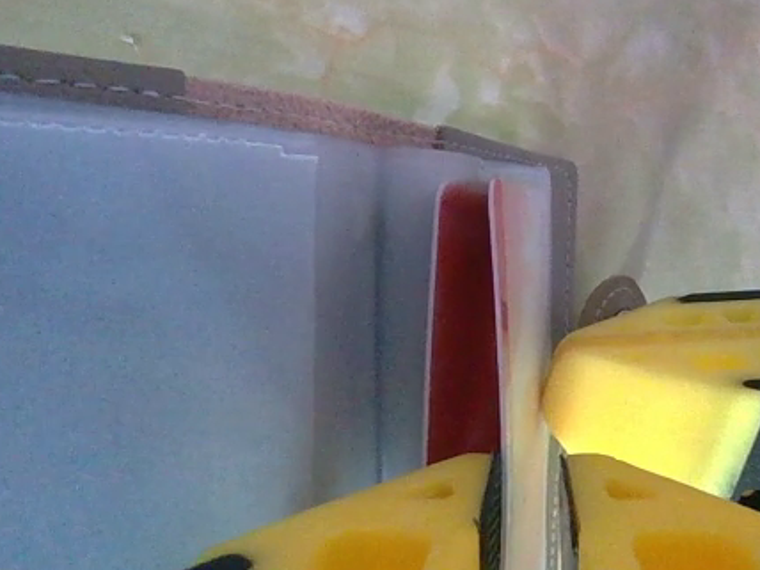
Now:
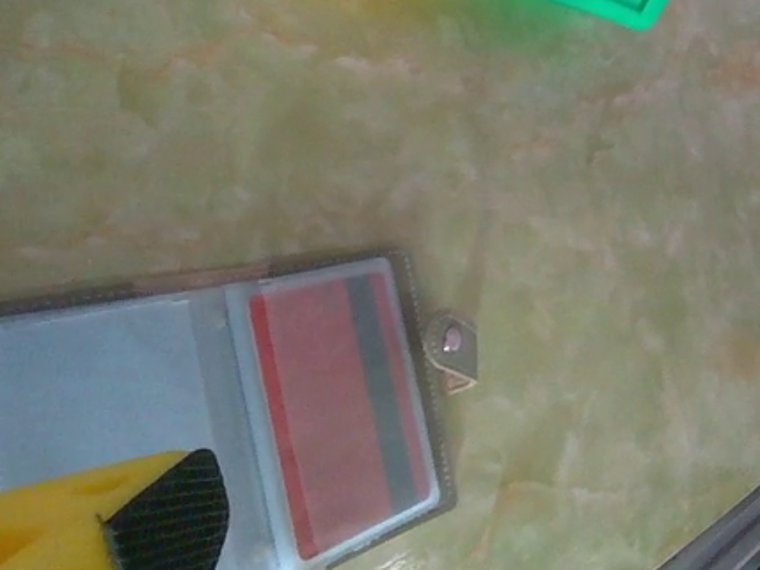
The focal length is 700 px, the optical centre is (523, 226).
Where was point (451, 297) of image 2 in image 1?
[662, 228]
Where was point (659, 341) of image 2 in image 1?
out of view
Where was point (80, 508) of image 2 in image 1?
on the gripper
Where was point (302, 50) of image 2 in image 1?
out of view
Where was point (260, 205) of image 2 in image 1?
[459, 5]
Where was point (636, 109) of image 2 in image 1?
out of view
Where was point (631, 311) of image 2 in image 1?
out of view
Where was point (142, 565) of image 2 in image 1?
on the gripper
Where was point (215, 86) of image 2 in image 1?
out of view
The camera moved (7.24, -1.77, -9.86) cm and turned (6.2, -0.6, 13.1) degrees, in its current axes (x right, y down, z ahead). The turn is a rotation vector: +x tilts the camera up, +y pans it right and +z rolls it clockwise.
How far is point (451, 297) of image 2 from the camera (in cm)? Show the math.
Same point in image 1: (662, 228)
Lens distortion: small
Without the rotation = (662, 228) rotated by (-6.2, 0.6, -13.1) degrees = (676, 271)
Disparity in x = 676 - 451 = 225 px
Pixels from centre = 676 - 523 = 153 px
Depth = (focal length * move right - pixels from centre * move ahead) / disparity = (700 * 7.24 - 153 * (-9.86)) / 225 = (5068 - (-1508.58)) / 225 = 6576.58 / 225 = 29.2 cm
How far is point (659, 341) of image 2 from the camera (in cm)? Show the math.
Same point in image 1: out of view, so can't triangulate
Depth ~ 38.7 cm
